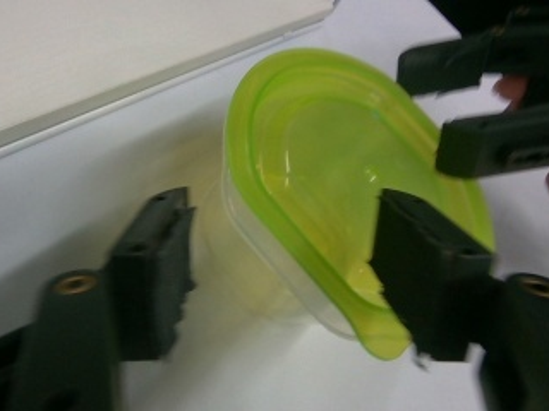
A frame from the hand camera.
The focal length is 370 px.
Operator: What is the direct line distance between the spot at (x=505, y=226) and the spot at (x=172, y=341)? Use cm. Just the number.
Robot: 27.1
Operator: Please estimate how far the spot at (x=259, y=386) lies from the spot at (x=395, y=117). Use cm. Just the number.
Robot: 10.9
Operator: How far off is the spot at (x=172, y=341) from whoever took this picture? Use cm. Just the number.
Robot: 8.2
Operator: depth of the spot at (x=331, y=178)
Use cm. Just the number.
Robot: 12.7
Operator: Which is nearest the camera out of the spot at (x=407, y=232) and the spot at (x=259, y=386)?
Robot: spot at (x=407, y=232)
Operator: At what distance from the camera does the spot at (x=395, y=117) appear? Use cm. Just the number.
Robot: 13.4
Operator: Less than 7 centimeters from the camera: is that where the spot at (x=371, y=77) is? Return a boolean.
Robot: False
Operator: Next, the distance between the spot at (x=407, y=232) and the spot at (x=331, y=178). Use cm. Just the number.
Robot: 4.6
